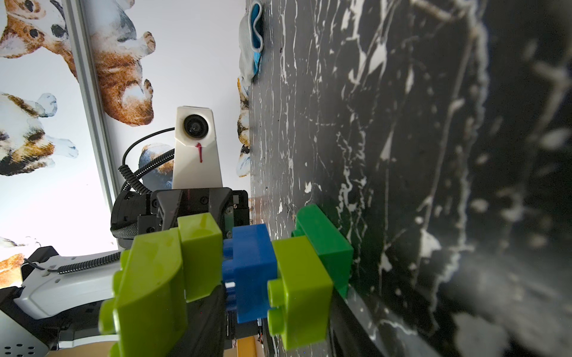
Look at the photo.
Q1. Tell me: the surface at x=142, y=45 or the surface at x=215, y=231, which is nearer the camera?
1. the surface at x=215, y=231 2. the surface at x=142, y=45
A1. 1

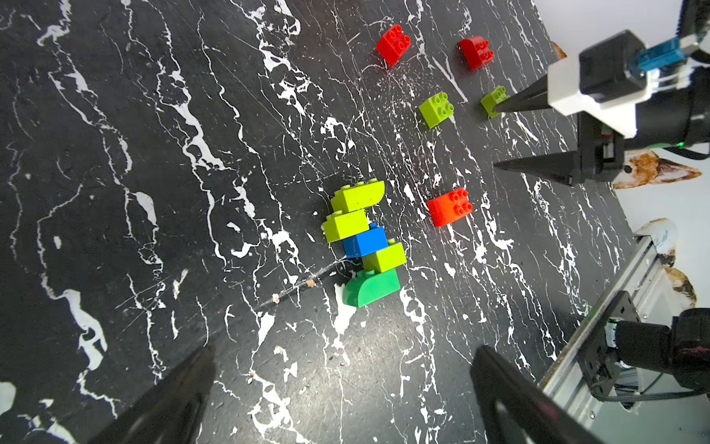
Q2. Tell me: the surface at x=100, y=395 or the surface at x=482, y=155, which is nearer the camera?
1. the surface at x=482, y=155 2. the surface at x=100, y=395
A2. 2

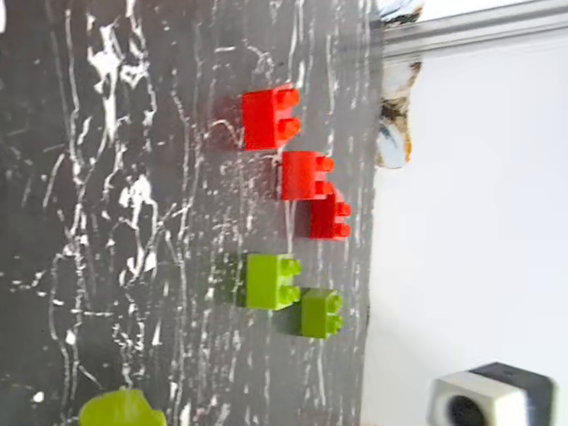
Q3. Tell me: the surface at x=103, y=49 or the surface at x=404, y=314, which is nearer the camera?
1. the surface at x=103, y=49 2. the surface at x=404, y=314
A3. 1

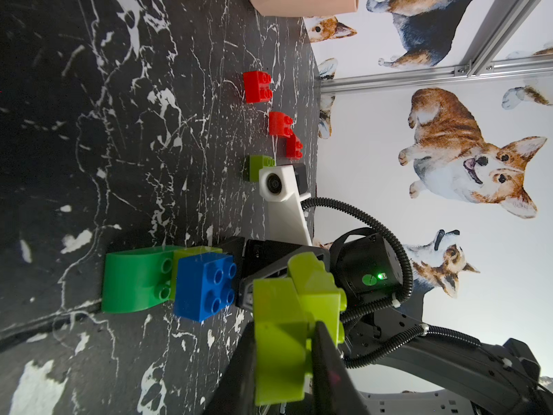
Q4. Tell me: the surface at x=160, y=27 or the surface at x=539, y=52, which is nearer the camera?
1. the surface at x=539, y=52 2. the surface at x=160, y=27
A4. 2

